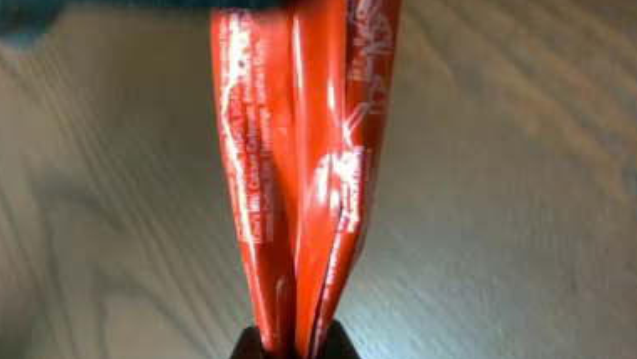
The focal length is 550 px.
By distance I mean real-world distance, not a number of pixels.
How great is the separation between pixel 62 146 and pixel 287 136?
33.9 centimetres

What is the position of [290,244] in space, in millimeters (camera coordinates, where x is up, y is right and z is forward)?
(-10, -4, 81)

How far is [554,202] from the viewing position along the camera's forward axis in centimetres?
22.2

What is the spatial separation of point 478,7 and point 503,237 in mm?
105

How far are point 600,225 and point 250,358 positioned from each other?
178 mm

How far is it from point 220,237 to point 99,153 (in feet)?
0.39

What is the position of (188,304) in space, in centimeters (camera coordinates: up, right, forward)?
(-6.8, -7.1, 29.3)

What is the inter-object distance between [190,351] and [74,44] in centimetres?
24.1

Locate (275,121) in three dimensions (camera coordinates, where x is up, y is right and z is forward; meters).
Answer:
(0.008, -0.006, 0.078)

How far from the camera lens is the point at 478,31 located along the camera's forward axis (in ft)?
0.82

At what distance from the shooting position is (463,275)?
23.2 cm

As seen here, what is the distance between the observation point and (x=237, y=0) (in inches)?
2.63

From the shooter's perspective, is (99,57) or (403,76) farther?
(99,57)

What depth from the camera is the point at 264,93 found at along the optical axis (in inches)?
3.06

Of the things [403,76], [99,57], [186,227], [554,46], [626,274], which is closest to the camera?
[626,274]

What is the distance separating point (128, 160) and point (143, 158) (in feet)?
0.04

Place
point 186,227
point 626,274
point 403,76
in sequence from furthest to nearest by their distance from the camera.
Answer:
point 186,227
point 403,76
point 626,274

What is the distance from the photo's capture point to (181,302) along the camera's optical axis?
29.6cm

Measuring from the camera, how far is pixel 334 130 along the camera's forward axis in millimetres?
78

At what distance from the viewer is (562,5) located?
0.772ft

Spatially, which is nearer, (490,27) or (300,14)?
(300,14)

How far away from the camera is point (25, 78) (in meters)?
0.41

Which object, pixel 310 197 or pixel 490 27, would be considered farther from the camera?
pixel 490 27
